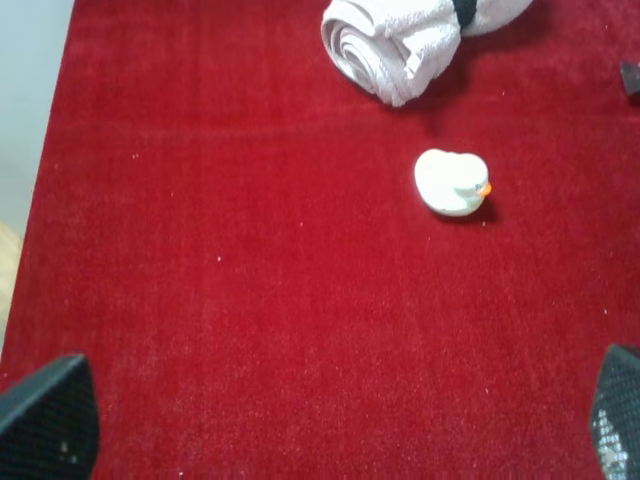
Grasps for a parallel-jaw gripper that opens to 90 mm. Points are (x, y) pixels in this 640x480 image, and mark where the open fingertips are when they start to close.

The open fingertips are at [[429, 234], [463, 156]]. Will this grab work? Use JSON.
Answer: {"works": true}

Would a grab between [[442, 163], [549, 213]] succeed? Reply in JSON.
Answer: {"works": false, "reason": "slips"}

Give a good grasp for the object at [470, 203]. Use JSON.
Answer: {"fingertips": [[404, 161], [500, 210]]}

